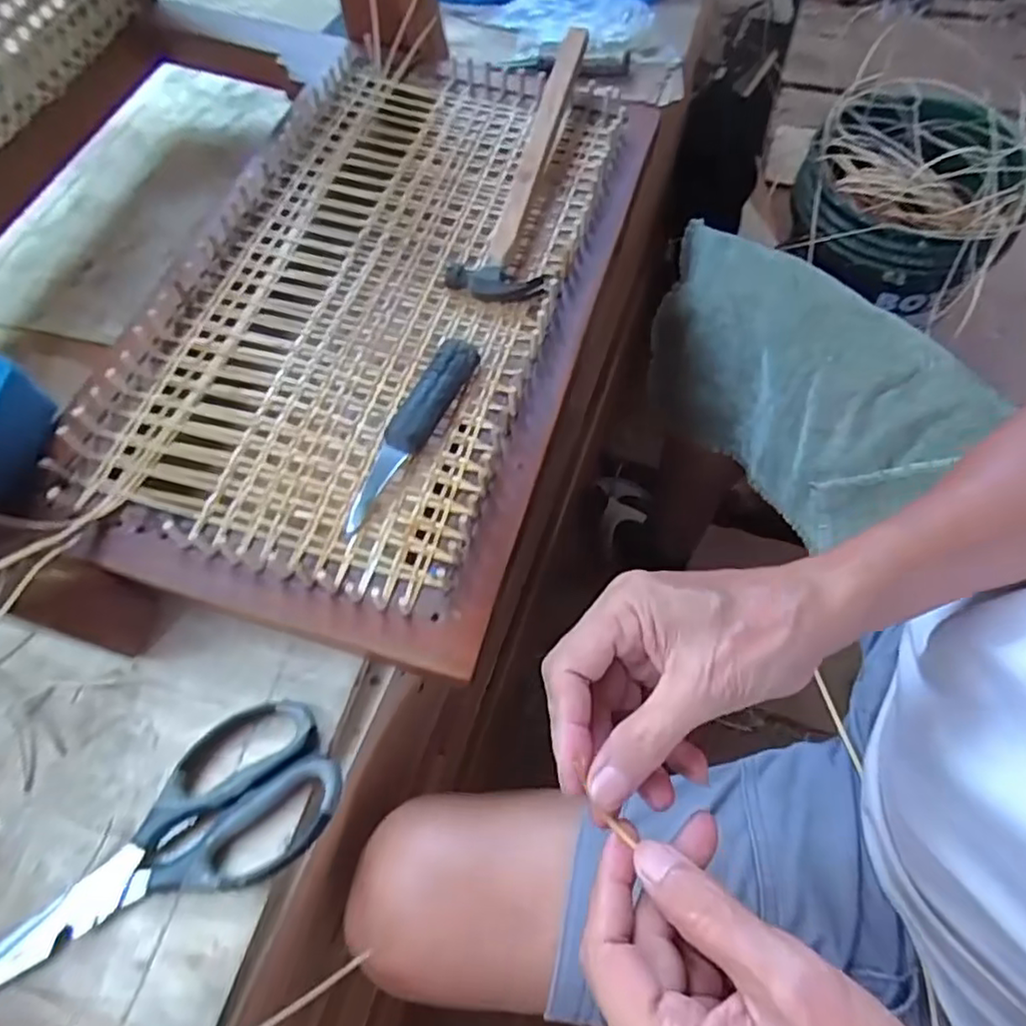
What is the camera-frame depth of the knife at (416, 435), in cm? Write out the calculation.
Opposite edges: (473, 345), (344, 533)
Real span parallel to the image plane ≈ 14.1 cm
Span in pixels = √((473 - 344)² + (533 - 345)²) = 228 px
Focal length ≈ 650 px
Depth = focal length · real span / span in pixels = 650 · 14.1 / 228 = 40.2 cm
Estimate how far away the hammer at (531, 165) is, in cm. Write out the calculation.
Opposite edges: (587, 31), (451, 290)
Real span parallel to the image plane ≈ 22.0 cm
Span in pixels = √((587 - 451)² + (290 - 31)²) = 293 px
Depth = focal length · real span / span in pixels = 650 · 22.0 / 293 = 48.8 cm
